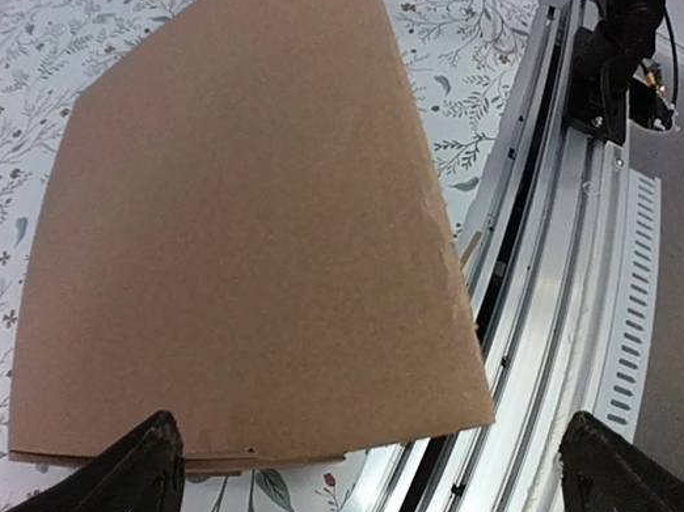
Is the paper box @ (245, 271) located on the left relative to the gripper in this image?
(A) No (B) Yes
B
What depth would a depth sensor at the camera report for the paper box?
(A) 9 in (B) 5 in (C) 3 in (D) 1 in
B
